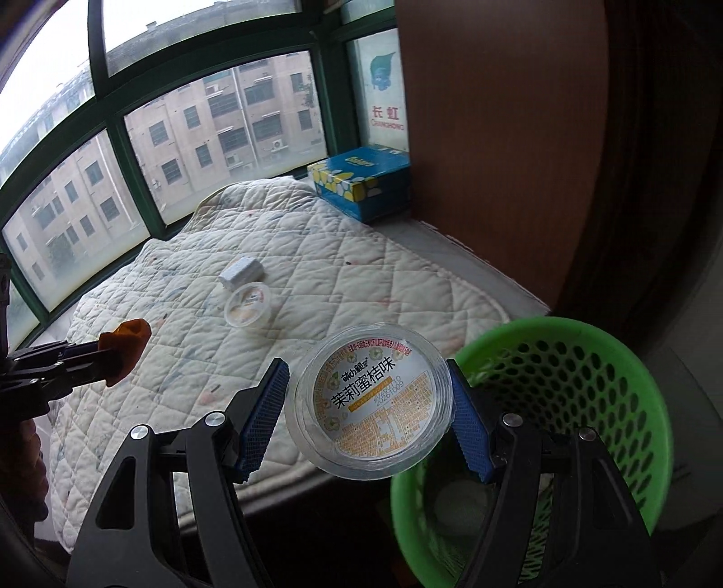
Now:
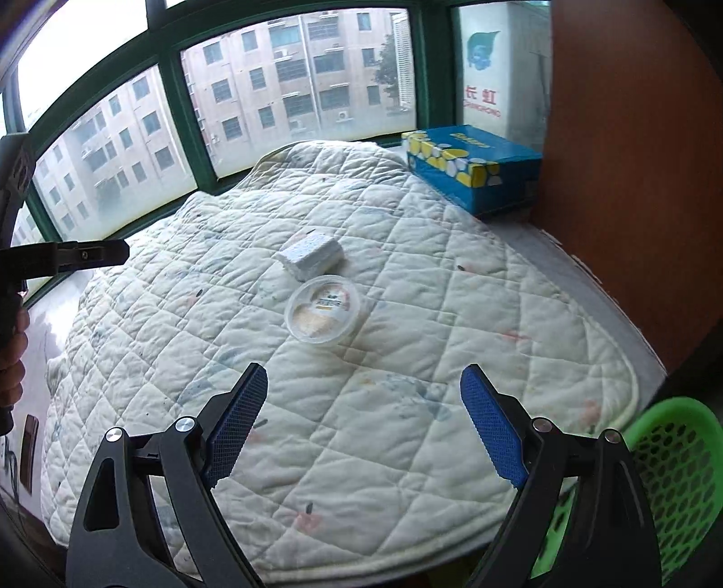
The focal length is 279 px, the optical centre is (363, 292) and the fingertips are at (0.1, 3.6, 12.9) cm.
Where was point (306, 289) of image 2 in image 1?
[236, 295]
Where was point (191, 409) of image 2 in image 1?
[169, 394]
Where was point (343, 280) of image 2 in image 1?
[259, 284]
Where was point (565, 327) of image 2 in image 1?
[430, 288]
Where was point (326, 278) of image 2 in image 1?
[248, 285]
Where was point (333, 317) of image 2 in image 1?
[254, 308]
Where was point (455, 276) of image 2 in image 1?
[343, 269]
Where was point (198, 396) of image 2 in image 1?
[173, 383]
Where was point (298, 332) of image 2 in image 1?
[233, 322]
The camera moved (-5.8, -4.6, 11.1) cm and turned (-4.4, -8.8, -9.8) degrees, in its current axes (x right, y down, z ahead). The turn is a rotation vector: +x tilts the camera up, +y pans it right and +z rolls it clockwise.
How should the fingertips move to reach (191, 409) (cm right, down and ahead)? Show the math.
In image 1: (169, 394)
Lens distortion: too large to triangulate
Depth by eye: about 21.4 cm
Right of the camera: about -16.6 cm
Down from the camera: about 11.3 cm
From the fingertips = (right, down, depth) - fingertips = (-16.6, 11.3, 21.4) - (0.1, 3.6, 12.9) = (-16.7, 7.7, 8.5) cm
Is that point where the fingertips would close? no
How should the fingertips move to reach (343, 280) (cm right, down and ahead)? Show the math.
In image 1: (259, 284)
Lens distortion: too large to triangulate
Depth by eye: about 25.8 cm
Right of the camera = (x - centre x) * depth / focal length = (343 - 363) * 25.8 / 279 = -1.8 cm
Down from the camera = (y - centre y) * depth / focal length = (280 - 292) * 25.8 / 279 = -1.1 cm
From the fingertips = (right, down, depth) - fingertips = (-1.8, -1.1, 25.8) - (0.1, 3.6, 12.9) = (-1.9, -4.7, 12.9) cm
Is that point where the fingertips would close? no
